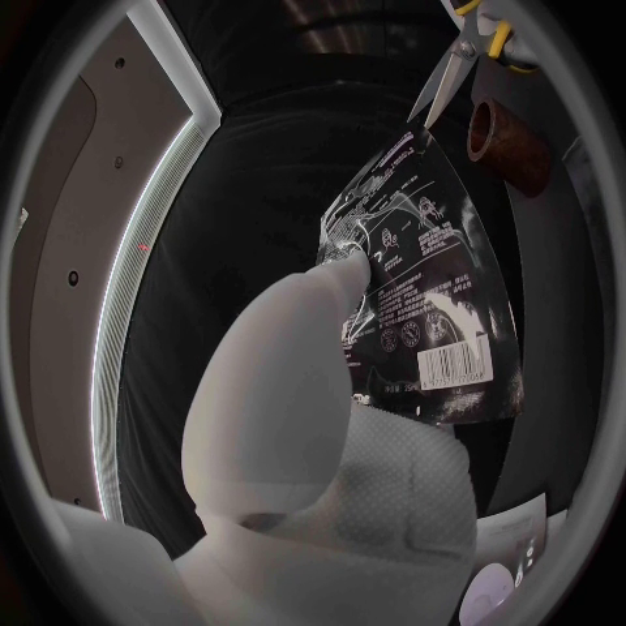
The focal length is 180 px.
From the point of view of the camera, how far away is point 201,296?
69.0 centimetres

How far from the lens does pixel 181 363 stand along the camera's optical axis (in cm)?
65.5

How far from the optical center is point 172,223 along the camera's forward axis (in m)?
0.88

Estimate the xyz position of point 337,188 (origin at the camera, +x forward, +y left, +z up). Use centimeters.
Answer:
(59.8, -8.1, 37.1)

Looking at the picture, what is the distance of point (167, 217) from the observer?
35.64 inches

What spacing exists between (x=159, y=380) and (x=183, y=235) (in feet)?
2.13

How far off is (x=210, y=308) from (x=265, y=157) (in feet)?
2.12

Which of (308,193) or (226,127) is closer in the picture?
(308,193)

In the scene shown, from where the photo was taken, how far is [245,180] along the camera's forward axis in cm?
75.0

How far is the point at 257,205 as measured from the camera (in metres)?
0.69

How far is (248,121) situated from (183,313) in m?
1.07

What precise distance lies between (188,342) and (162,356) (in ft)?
0.76

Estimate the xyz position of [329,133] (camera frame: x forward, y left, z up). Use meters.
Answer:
(0.664, -0.064, 0.667)

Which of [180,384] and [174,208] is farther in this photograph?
[174,208]

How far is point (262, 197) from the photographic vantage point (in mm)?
693

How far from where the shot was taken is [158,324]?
745 mm

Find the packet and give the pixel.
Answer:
(424, 288)
